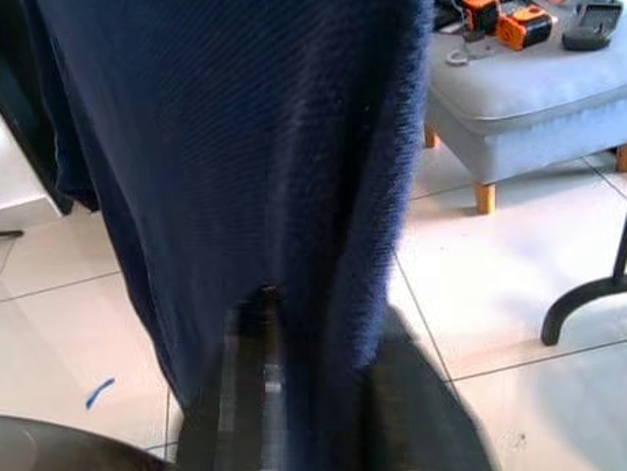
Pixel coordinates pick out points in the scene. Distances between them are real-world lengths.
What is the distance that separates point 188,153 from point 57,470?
0.34 m

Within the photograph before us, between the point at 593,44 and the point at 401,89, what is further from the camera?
the point at 593,44

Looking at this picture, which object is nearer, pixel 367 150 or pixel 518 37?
pixel 367 150

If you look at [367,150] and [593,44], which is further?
[593,44]

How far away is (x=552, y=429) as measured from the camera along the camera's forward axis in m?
0.93

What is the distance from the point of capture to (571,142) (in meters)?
1.19

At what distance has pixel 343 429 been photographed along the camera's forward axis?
74 mm

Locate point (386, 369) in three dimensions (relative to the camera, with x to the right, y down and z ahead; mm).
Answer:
(9, 17, 72)

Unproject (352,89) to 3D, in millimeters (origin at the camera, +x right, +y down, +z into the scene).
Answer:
(5, -18, 67)

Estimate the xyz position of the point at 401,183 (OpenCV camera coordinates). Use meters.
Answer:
(0.011, -0.006, 0.068)

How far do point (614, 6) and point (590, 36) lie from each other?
14.5cm

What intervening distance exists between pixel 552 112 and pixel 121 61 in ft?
3.69

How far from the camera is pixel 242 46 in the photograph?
0.08 metres

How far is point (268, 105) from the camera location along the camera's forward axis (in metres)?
0.08

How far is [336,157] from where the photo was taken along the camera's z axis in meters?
0.07

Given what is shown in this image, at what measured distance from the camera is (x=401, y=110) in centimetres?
6.5

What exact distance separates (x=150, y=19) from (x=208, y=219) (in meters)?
0.04

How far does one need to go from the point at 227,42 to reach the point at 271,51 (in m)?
0.01

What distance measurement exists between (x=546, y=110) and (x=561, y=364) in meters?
0.47

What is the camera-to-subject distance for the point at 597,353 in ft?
3.34

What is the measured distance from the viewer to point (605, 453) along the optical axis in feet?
2.93
